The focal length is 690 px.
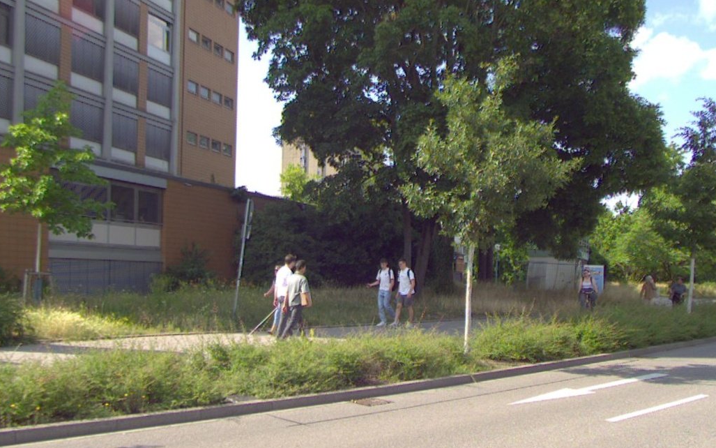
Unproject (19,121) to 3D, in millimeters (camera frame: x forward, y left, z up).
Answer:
(15500, 7634, 2199)

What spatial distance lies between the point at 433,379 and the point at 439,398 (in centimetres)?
123

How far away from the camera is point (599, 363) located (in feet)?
44.2

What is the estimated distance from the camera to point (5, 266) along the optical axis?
820 inches

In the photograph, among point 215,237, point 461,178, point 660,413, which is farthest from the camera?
point 215,237

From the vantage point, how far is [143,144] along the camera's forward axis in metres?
46.1

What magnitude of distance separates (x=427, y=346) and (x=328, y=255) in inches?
945

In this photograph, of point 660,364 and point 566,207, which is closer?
point 660,364

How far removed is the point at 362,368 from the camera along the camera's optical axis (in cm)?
1010

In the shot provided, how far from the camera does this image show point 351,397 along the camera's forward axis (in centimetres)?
916

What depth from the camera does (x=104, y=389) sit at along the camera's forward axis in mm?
7484

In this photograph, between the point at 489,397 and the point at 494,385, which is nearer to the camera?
the point at 489,397

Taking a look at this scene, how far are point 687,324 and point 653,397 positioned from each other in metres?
10.0

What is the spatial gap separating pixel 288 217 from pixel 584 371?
21189mm

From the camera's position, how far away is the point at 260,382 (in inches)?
345

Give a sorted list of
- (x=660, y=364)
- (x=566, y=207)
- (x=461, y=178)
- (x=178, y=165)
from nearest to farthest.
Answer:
(x=461, y=178), (x=660, y=364), (x=566, y=207), (x=178, y=165)

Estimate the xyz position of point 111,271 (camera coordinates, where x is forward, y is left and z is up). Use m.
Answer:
(25.17, 9.11, -1.70)

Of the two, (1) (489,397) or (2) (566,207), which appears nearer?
(1) (489,397)

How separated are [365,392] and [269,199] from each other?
26240 mm

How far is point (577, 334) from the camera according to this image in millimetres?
14969

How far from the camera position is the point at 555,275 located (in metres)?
38.4

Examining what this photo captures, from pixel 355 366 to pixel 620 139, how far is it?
18.0 meters

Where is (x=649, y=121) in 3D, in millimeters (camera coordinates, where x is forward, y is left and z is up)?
(24145, -9779, 3283)
